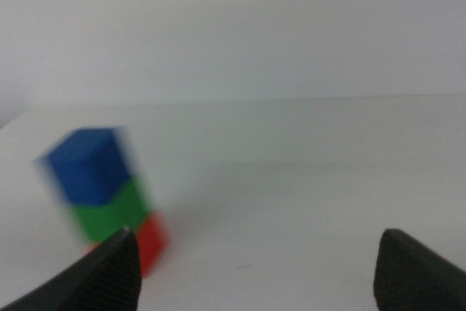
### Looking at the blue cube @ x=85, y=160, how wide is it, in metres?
I'd say 0.059 m.

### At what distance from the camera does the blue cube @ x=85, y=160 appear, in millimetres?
318 mm.

